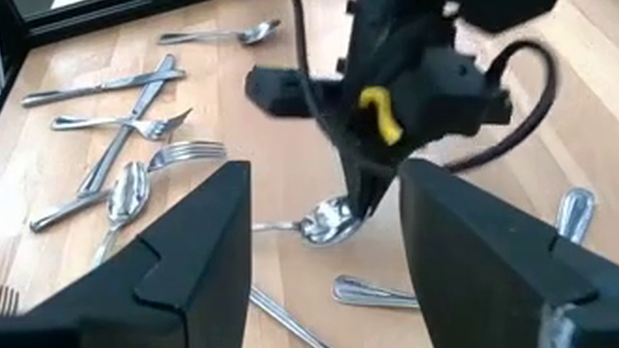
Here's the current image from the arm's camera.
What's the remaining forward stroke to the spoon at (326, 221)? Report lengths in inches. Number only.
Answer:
12.0
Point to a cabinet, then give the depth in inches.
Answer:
Not in frame
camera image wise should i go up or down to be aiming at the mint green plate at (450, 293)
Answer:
No mint green plate in view
